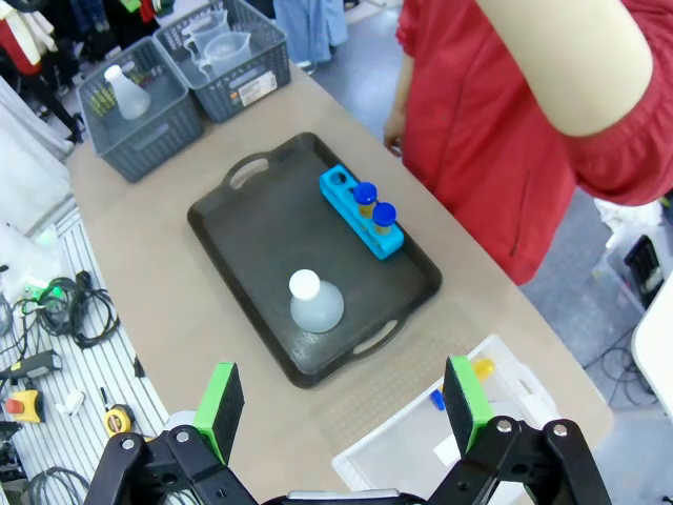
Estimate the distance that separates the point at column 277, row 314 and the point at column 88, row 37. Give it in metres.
1.756 m
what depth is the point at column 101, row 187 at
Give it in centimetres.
73.9 cm
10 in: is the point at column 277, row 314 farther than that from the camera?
yes
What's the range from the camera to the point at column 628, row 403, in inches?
49.0 in
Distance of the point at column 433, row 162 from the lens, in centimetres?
63.1 cm
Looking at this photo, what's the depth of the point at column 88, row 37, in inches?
52.6 in
